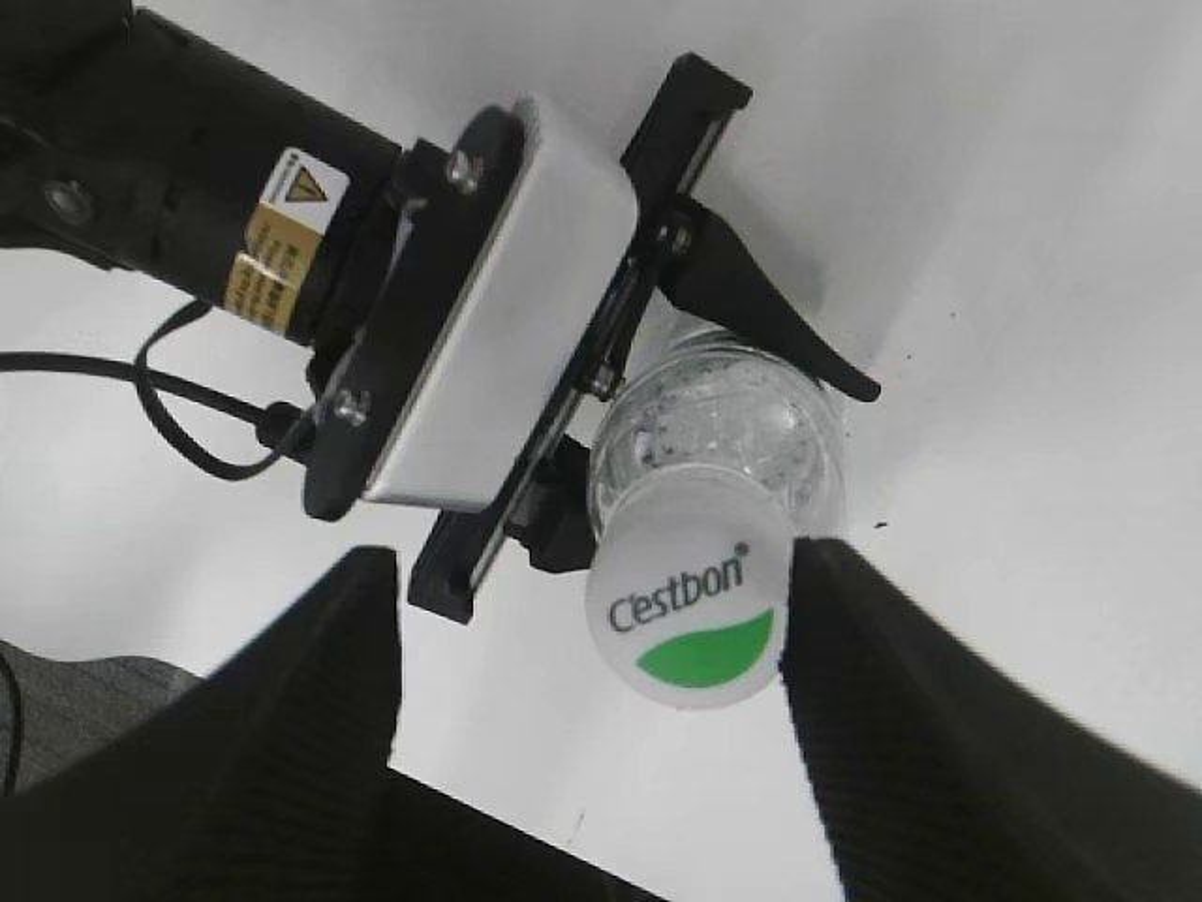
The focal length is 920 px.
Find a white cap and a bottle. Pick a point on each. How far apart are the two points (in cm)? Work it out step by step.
White cap: at (686, 602), depth ≈ 12.7 cm
Bottle: at (686, 530), depth ≈ 12.6 cm
Offset in the image plane ≈ 1.0 cm
Depth offset = 12.7 - 12.6 = 0.1 cm
Total distance = √(offset in the image plane² + depth offset²) = √(1.0² + 0.1²) = 1.0 cm
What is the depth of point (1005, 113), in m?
0.272
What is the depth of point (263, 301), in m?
0.205
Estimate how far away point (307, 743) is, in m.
0.087
